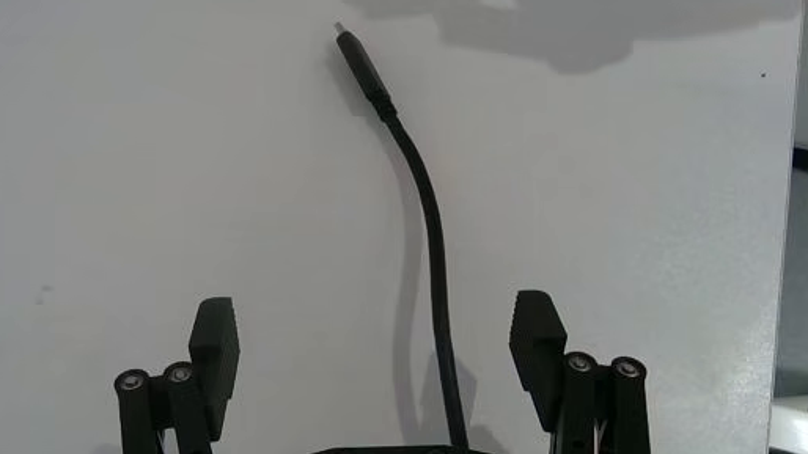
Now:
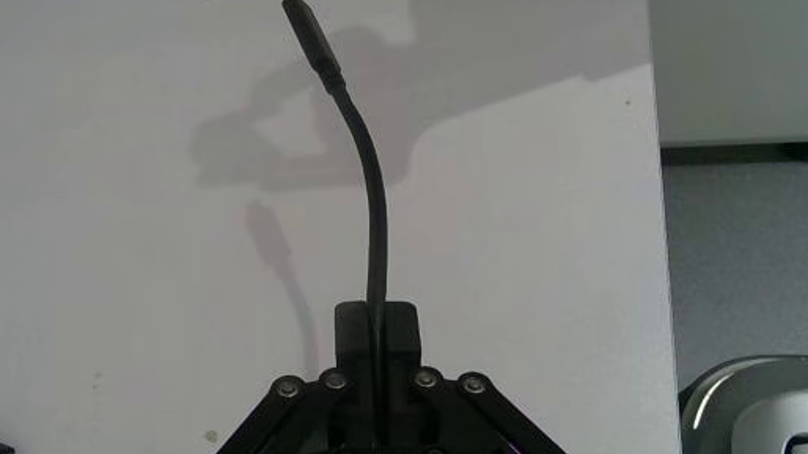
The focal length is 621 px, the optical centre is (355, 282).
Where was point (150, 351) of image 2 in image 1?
[127, 264]
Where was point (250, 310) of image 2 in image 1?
[266, 238]
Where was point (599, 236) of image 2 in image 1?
[707, 234]
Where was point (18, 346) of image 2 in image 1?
out of view
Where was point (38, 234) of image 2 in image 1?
[1, 81]
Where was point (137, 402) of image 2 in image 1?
[101, 329]
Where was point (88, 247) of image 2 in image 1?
[66, 112]
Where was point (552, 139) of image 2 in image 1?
[671, 102]
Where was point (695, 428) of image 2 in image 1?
hidden
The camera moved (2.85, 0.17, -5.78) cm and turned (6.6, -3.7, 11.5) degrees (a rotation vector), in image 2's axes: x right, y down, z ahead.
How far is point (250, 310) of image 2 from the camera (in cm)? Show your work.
Match in image 1: (266, 238)
Lens distortion: small
With the camera's turn undone = (266, 238) rotated by (-6.6, 3.7, -11.5) degrees = (307, 324)
Disparity in x = 307 - 250 = 57 px
Pixels from centre = 307 - 355 = -48 px
Depth = (focal length × move right - pixels from centre × move ahead) / disparity = (621 × 2.85 - (-48) × (-5.78)) / 57 = (1769.85 - 277.44) / 57 = 1492.41 / 57 = 26.2 cm
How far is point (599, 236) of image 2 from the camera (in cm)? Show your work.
Match in image 1: (707, 234)
Lens distortion: small
With the camera's turn undone = (707, 234) rotated by (-6.6, 3.7, -11.5) degrees = (748, 229)
Disparity in x = 748 - 599 = 149 px
Pixels from centre = 748 - 355 = 393 px
Depth = (focal length × move right - pixels from centre × move ahead) / disparity = (621 × 2.85 - 393 × (-5.78)) / 149 = (1769.85 - (-2271.54)) / 149 = 4041.39 / 149 = 27.1 cm
